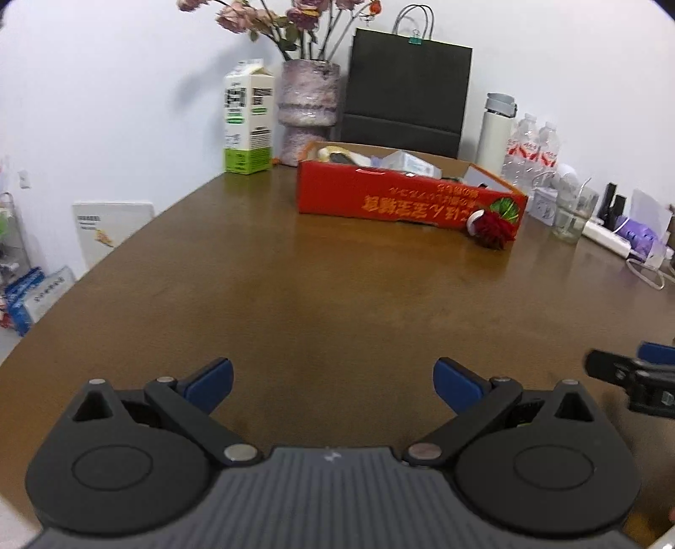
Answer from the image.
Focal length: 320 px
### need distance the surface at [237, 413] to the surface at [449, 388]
4.4 in.

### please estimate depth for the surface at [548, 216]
21.1 in.

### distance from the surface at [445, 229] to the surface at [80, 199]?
47.7 in.

